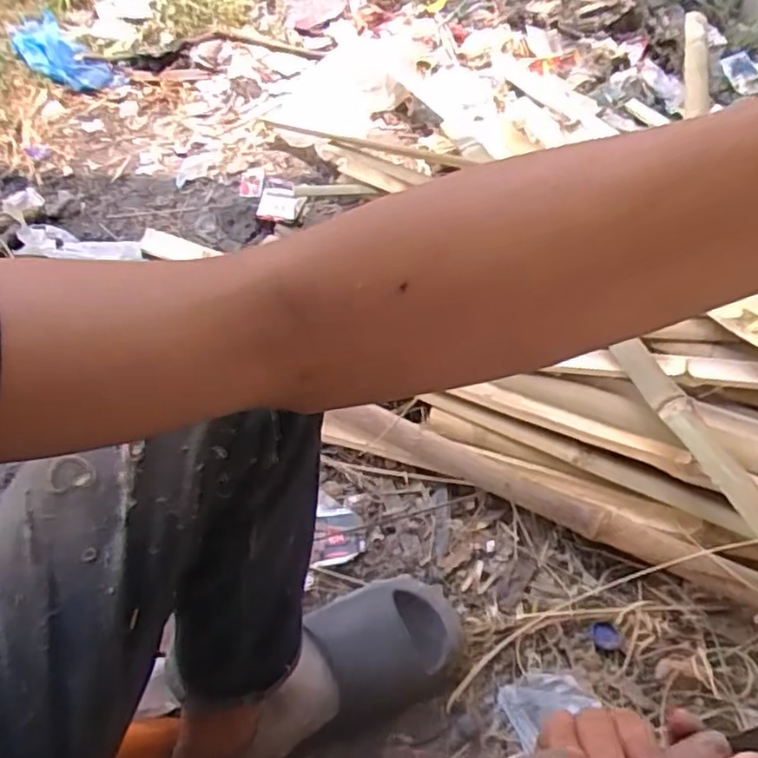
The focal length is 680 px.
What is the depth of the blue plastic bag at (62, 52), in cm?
133.2
